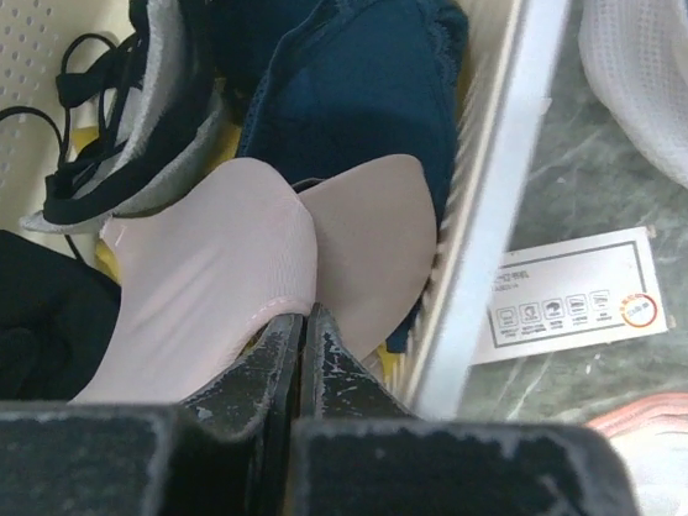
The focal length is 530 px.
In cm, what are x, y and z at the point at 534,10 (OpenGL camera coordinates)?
(4.4, 5.7, -12.2)

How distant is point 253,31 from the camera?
0.269m

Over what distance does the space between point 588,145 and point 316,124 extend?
161mm

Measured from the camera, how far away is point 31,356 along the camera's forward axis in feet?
0.968

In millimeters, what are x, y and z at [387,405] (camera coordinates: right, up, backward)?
(6, -22, -80)

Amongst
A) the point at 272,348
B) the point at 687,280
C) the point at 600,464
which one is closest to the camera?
the point at 600,464

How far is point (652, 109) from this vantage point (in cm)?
26.5

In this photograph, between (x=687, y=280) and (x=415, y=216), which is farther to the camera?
(x=687, y=280)

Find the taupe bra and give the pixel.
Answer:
(230, 262)

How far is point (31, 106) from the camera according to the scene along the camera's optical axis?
0.987 feet

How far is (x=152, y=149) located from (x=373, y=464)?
240 millimetres

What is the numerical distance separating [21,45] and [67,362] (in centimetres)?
17.7

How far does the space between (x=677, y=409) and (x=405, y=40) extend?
0.738ft

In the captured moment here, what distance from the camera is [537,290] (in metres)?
0.276

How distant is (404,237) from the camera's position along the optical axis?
0.185m

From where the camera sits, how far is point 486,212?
0.123m

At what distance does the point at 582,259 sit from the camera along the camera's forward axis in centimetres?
27.3

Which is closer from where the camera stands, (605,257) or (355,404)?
(355,404)
